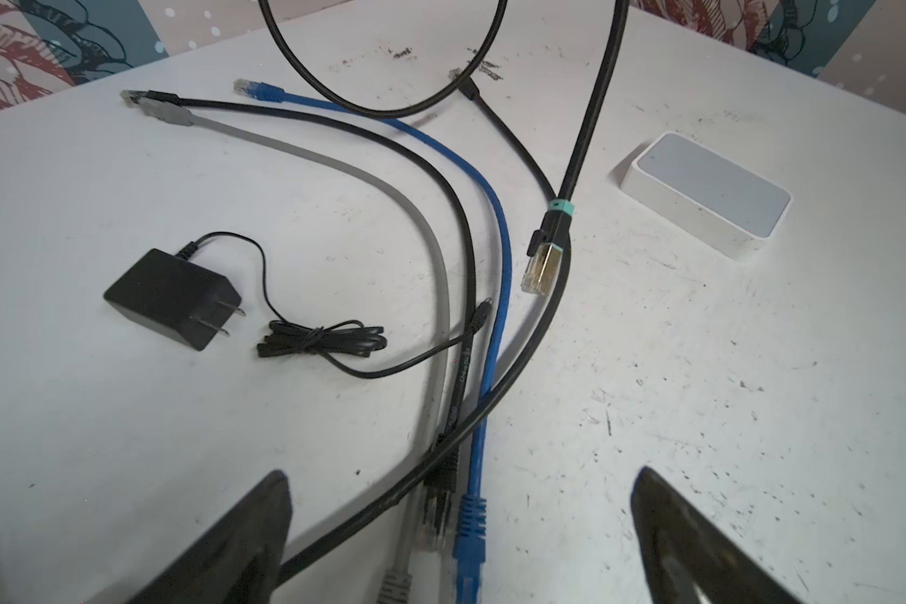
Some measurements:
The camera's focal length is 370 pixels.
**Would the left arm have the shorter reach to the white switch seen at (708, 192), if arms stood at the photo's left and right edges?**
no

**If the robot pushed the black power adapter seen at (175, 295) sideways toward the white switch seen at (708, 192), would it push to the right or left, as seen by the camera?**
right

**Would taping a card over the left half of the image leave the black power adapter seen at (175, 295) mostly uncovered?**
no

